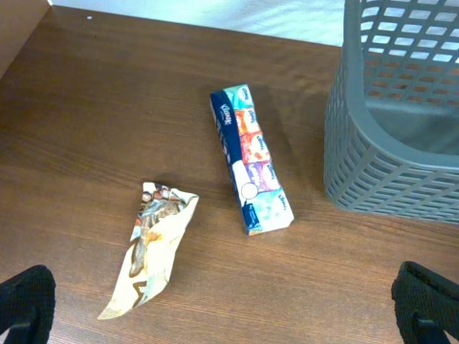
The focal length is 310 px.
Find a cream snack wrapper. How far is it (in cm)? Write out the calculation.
Pixel: (166, 204)
Edge pixels: (131, 308), (172, 189)
Size in pixels = sqrt((172 - 131)^2 + (308 - 189)^2) = 126 px
True size: about 18.0 cm
Distance = focal length * true size / size in pixels = 310 * 18.0 / 126 = 44.3 cm
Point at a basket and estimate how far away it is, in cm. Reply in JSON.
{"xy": [434, 137], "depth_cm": 57.0}
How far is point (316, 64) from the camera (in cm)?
67.5
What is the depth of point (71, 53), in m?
0.680
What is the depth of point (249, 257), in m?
0.502
